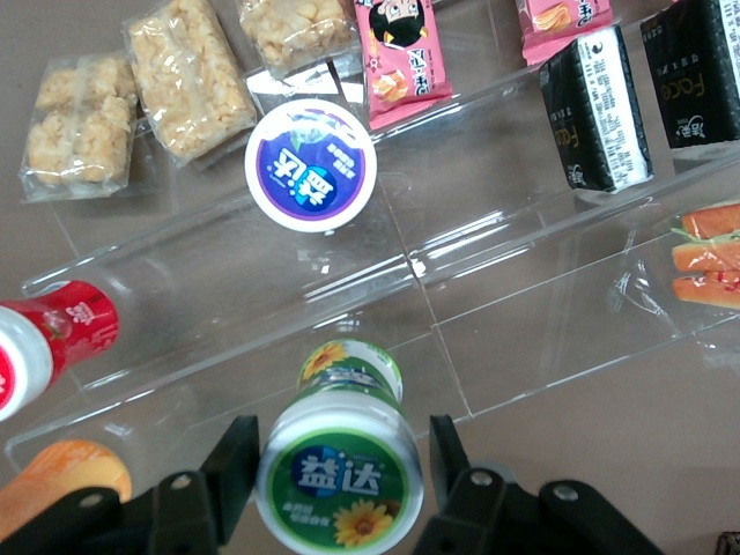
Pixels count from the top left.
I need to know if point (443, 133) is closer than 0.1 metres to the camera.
no

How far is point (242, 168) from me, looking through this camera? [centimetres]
Roughly 34.7 centimetres.

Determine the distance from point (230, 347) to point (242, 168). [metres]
Straight line: 0.147 metres.

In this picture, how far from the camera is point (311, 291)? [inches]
Point (311, 291) sits about 14.3 inches away.

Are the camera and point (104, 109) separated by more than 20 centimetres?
yes

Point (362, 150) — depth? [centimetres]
Looks like 18.1 centimetres.

